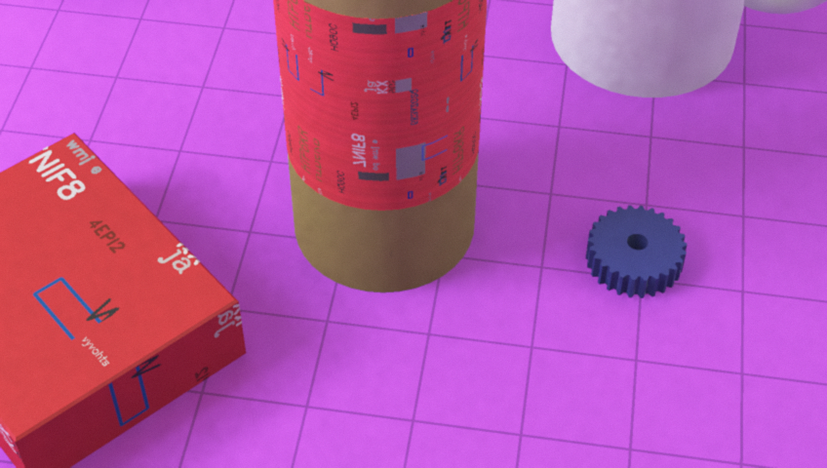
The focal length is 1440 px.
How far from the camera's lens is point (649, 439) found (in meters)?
0.42

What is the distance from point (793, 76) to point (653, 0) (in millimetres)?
74

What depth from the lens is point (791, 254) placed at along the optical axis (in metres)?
0.47

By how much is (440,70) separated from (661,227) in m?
0.11

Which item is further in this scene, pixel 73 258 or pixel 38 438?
pixel 73 258

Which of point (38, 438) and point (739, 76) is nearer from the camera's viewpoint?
point (38, 438)

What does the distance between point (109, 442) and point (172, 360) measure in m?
0.03

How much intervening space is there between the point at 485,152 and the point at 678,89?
0.08m

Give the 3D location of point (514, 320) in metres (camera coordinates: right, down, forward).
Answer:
(0.032, 0.027, 0.453)

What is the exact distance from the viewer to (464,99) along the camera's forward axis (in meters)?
0.41

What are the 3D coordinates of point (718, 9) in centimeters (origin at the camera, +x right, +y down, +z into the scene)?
(10.4, -7.7, 49.3)

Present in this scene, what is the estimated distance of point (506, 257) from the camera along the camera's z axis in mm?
469

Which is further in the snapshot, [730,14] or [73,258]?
[730,14]

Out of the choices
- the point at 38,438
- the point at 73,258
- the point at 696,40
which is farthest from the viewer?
the point at 696,40

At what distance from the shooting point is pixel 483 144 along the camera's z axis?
502mm

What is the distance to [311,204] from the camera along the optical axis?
0.44 m

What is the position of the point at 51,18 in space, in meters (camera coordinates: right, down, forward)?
(-0.137, -0.082, 0.544)

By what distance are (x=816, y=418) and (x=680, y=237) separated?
0.237ft

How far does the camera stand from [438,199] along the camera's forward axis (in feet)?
1.42

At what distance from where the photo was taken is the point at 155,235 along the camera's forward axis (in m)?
0.44

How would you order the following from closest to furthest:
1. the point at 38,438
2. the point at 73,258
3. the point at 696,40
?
1. the point at 38,438
2. the point at 73,258
3. the point at 696,40

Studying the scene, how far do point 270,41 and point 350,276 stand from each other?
12.1 centimetres

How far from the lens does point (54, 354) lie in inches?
16.13
